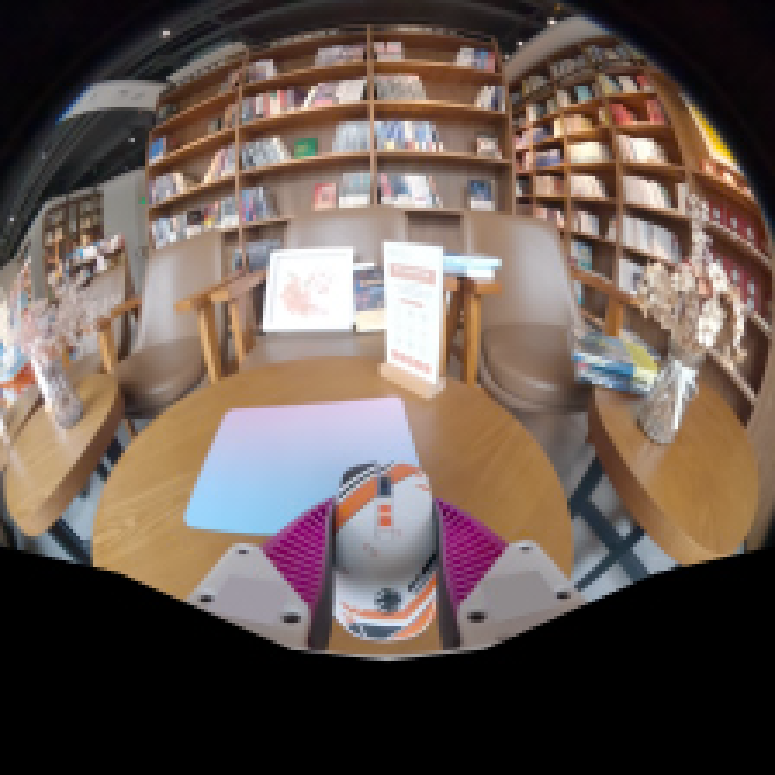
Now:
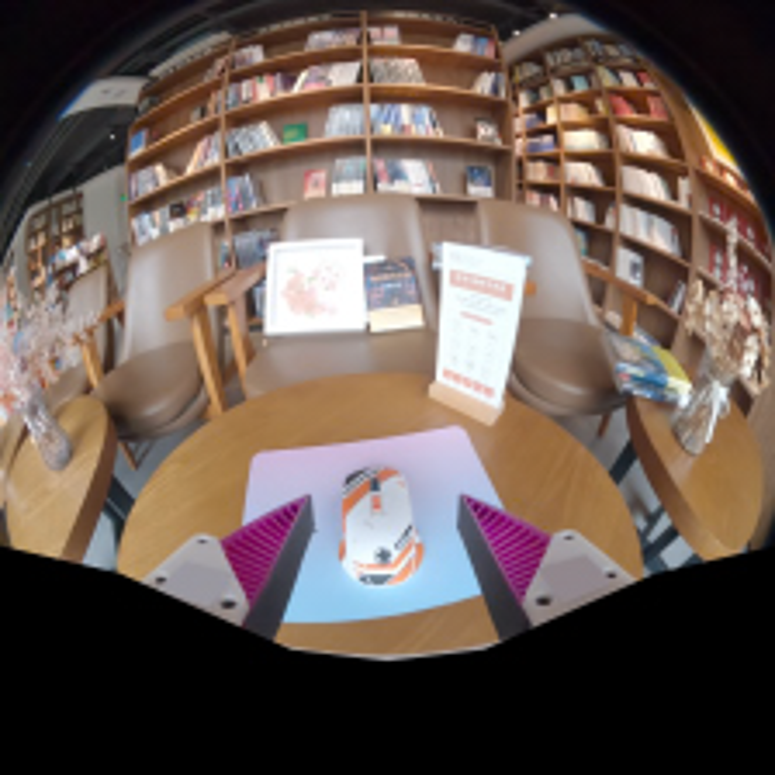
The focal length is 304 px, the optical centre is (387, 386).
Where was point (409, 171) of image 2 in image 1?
[412, 185]
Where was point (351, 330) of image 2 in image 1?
[339, 329]
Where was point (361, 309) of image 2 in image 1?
[350, 311]
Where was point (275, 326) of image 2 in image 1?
[272, 324]
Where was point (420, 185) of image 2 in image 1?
[421, 199]
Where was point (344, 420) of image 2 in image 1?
[304, 390]
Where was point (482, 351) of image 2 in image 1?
[418, 331]
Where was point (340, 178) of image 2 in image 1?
[347, 192]
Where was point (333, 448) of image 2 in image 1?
[289, 408]
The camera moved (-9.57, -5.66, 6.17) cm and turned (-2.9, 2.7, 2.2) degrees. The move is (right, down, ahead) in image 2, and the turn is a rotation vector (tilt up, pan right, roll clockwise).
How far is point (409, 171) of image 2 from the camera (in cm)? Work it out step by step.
In image 1: (412, 185)
Lens distortion: too large to triangulate
Depth ≈ 137.6 cm
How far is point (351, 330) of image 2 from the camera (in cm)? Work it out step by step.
In image 1: (339, 329)
Lens distortion: small
Corrected for the turn = (339, 329) rotated by (2.9, -2.7, -2.2) degrees = (321, 315)
Parallax in x = 321 - 351 = -30 px
Pixels from centre = 321 - 387 = -66 px
Depth = (focal length * move right - pixels from centre * move ahead) / parallax = (304 * (-9.57) - (-66) * 6.17) / (-30) = (-2909.28 - (-407.22)) / (-30) = -2502.06 / (-30) = 83.4 cm
